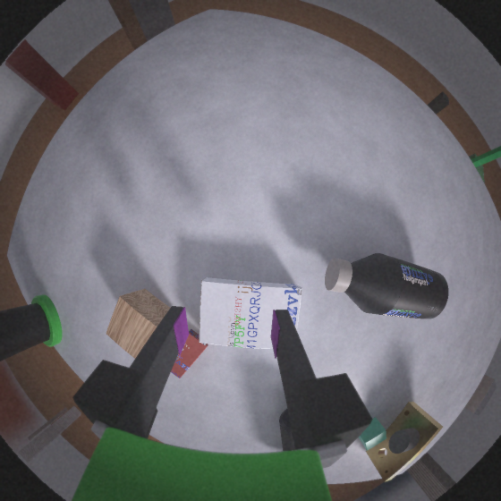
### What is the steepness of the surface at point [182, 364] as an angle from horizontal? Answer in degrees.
0

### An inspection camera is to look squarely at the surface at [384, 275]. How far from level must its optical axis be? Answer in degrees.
56

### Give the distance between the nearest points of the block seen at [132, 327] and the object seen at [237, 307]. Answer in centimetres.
3

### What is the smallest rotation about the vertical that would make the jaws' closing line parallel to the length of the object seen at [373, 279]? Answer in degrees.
12

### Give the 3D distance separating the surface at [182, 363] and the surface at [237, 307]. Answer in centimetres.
10

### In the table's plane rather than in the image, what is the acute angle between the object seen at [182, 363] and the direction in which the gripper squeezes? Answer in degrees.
54

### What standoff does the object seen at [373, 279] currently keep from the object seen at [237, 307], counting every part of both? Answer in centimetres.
2

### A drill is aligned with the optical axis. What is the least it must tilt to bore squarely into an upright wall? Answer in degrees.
88

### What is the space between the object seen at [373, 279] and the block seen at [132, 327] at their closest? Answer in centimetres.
15

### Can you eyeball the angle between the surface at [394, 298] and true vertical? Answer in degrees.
71

